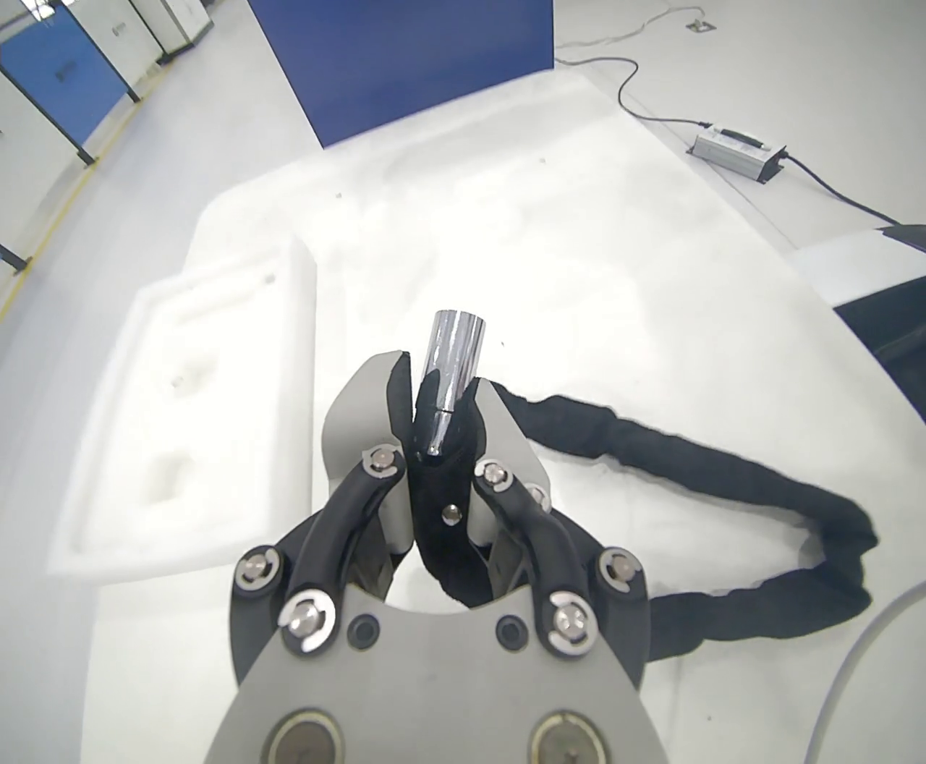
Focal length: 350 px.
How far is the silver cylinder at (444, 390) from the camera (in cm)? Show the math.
Real size ≈ 5.3 cm
Edges: (430, 455), (462, 311)
Size in the image = √((462 - 430)² + (455 - 311)²) = 148 px
Distance from the camera = focal length · real size / size in the image = 350 · 5.3 / 148 = 12.5 cm
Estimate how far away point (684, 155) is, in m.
1.200
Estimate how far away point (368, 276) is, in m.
0.355
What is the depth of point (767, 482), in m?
0.175
